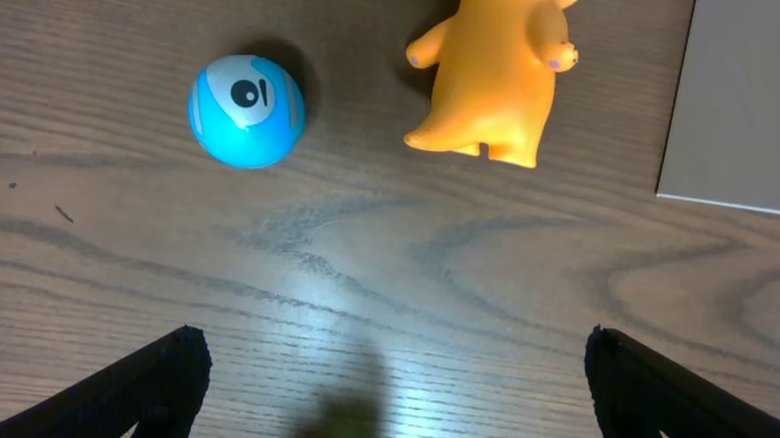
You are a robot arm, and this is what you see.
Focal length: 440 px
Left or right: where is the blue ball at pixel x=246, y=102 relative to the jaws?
Left
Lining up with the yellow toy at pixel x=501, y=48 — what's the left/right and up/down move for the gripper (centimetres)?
5.2 centimetres to the right, then 4.6 centimetres up
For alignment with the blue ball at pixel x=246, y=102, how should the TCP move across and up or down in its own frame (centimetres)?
6.9 centimetres to the left, then 2.3 centimetres up
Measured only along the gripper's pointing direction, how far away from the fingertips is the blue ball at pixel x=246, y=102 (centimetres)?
About 13.2 centimetres
